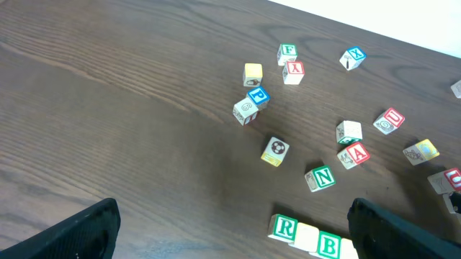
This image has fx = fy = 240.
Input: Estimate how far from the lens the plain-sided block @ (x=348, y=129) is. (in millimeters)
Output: Roughly 383mm
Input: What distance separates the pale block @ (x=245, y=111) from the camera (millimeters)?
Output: Roughly 380mm
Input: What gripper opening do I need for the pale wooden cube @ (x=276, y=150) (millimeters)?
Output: Roughly 30mm
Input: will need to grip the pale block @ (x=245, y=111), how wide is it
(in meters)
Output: Roughly 0.038m
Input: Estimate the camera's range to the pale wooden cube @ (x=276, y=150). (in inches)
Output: Roughly 13.9in
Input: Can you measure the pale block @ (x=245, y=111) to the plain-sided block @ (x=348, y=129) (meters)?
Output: Roughly 0.171m
